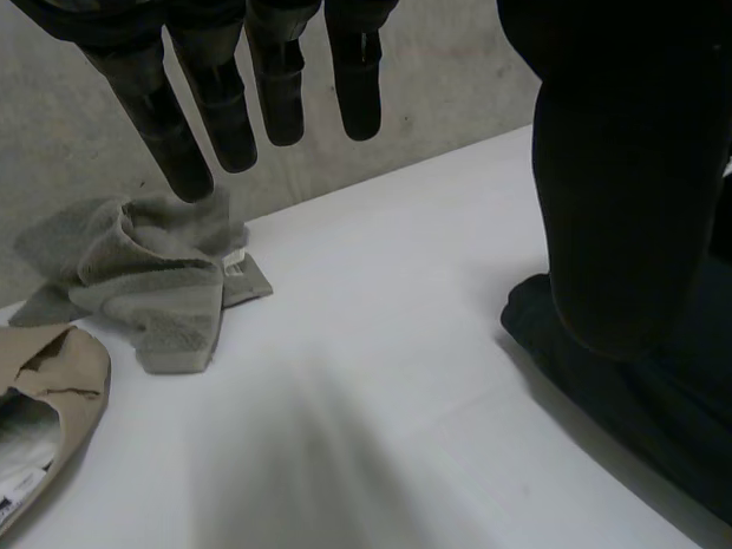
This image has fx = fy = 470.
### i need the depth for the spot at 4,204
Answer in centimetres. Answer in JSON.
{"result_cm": 58.9}

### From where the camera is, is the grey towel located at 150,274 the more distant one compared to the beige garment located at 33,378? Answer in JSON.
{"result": true}

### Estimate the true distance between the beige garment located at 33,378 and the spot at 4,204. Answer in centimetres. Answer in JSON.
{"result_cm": 40.6}

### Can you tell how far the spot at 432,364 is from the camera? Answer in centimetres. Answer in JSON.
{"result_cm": 29.3}

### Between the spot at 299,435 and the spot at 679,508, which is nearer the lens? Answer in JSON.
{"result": "spot at 679,508"}

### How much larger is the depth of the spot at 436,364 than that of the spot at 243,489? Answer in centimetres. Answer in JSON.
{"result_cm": 5.1}

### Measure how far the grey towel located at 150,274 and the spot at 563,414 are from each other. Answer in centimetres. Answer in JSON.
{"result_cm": 34.7}

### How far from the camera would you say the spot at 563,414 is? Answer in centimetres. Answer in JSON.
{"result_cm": 24.4}

